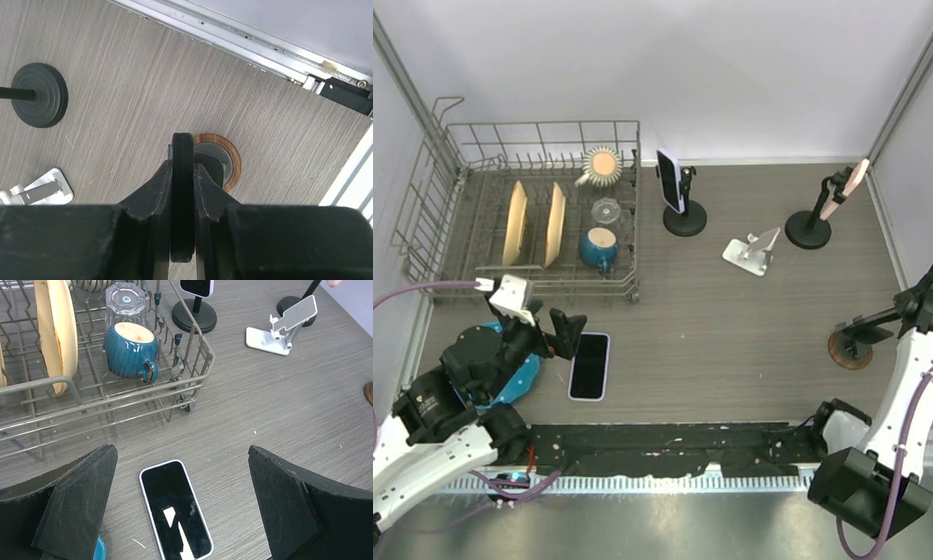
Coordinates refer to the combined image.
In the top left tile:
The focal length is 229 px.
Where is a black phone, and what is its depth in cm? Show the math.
Location: (182, 198)
Edge pixels: (182, 133), (182, 262)
Span in the image = 262 − 133 = 129 px
Physical span ≈ 6.8 cm
Distance = focal length × physical span / span in the image = 229 × 6.8 / 129 = 12.1 cm
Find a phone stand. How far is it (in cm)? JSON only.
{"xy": [234, 160], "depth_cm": 31.4}
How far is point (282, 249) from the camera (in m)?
0.030
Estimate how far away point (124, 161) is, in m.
0.373
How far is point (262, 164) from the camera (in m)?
0.316
